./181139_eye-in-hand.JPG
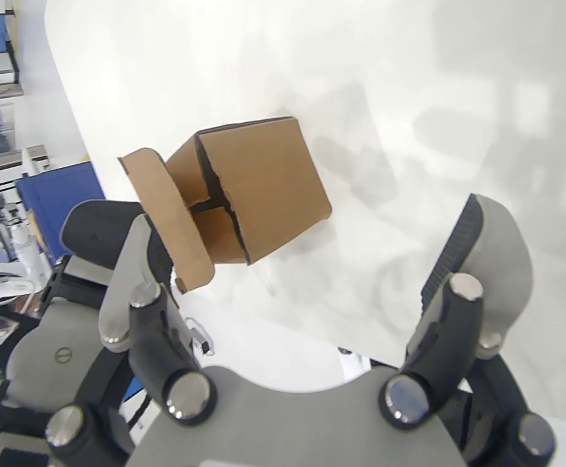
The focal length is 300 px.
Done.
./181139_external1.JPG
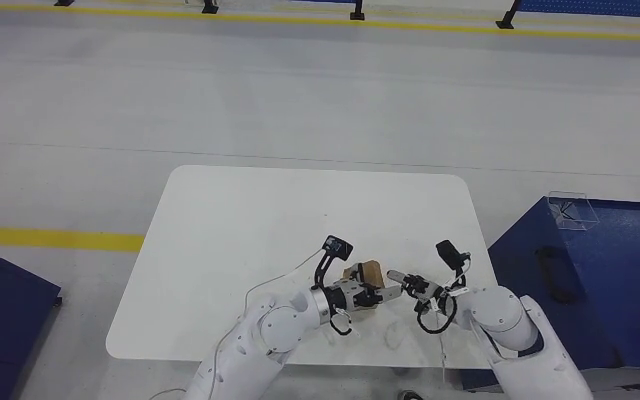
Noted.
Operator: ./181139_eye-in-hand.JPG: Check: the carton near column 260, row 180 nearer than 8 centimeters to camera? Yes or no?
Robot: no
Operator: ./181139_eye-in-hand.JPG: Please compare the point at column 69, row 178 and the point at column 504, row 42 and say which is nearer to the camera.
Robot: the point at column 504, row 42
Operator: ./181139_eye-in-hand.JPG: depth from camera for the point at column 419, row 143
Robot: 15.7 centimeters
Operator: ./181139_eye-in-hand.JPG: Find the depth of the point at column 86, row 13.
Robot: 40.7 centimeters
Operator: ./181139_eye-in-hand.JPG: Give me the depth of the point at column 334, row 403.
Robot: 6.1 centimeters
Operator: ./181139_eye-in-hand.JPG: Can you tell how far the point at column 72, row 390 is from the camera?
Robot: 17.2 centimeters
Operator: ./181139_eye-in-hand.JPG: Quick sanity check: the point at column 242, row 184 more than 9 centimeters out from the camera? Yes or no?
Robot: yes
